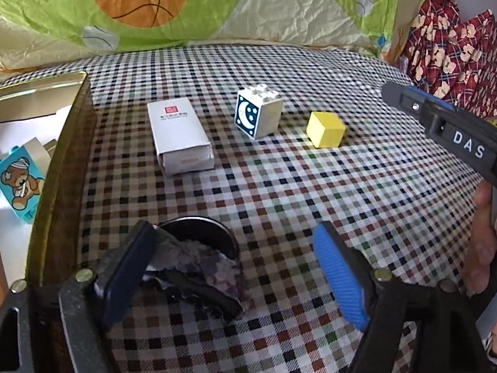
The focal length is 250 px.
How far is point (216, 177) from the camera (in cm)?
19.2
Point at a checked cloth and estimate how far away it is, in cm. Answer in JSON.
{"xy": [397, 197], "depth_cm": 19.5}
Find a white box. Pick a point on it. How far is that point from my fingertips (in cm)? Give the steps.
Where the fingertips would meet: pixel (233, 224), depth ~ 13.1 cm
White box: pixel (182, 146), depth ~ 17.6 cm
Forward = object depth - fingertip depth = 17.6 - 13.1 = 4.5 cm
Right of the fingertips ~ -3.6 cm
Down from the fingertips ~ -4.4 cm
Straight-line distance = sqrt(forward**2 + right**2 + down**2) = sqrt(4.5**2 + (-3.6)**2 + (-4.4)**2) = 7.3 cm
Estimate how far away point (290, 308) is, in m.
0.122
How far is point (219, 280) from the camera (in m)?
0.101
